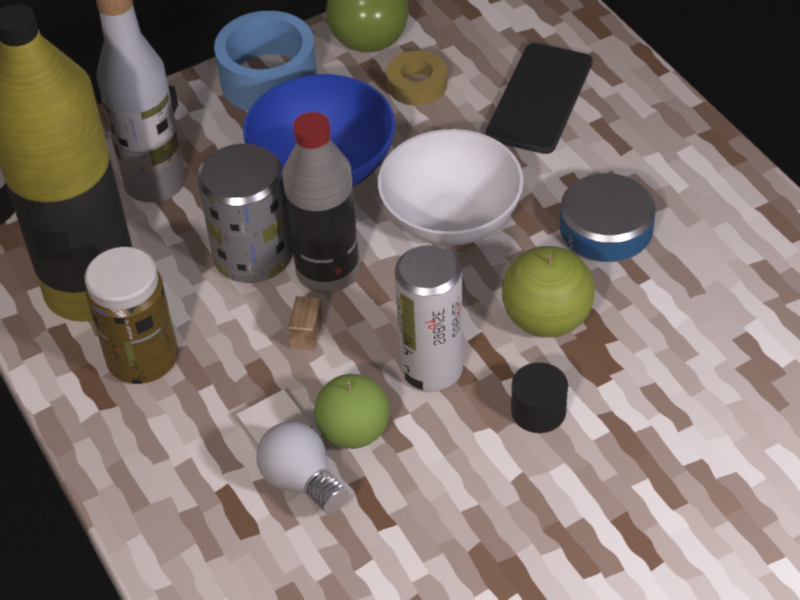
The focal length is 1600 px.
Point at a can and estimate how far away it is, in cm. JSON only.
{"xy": [607, 217], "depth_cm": 142.9}
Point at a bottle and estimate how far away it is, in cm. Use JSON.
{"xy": [138, 107], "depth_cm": 141.9}
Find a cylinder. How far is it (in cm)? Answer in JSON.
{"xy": [539, 397], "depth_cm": 130.3}
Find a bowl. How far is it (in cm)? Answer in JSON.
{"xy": [450, 186], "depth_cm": 150.2}
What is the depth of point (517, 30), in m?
1.65
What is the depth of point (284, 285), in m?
1.44
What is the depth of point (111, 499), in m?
1.30
